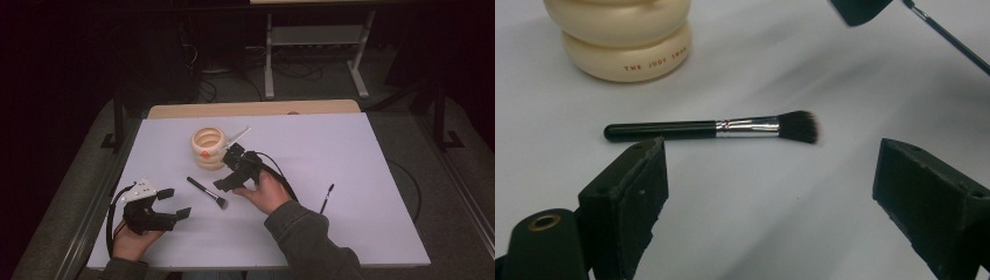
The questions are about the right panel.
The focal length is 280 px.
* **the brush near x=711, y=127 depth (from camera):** 7.9 inches
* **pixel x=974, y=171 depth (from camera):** 8.4 inches
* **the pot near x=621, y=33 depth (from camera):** 7.5 inches
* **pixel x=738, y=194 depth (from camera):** 7.1 inches
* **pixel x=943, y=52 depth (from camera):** 12.3 inches
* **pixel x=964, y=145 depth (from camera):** 9.0 inches
